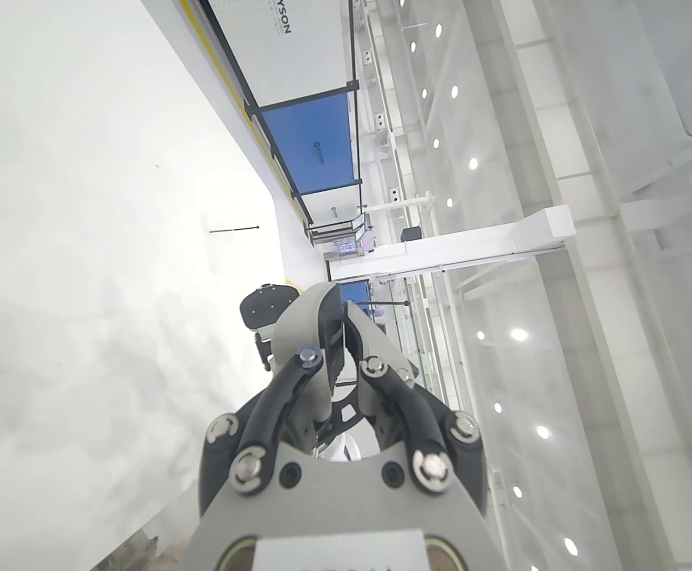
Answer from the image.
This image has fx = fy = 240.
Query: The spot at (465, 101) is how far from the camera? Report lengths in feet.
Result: 12.2 feet.
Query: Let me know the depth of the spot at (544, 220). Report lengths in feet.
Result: 8.9 feet.
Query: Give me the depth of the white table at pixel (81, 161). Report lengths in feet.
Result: 0.6 feet.
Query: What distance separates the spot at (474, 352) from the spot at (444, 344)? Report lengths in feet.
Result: 1.6 feet.
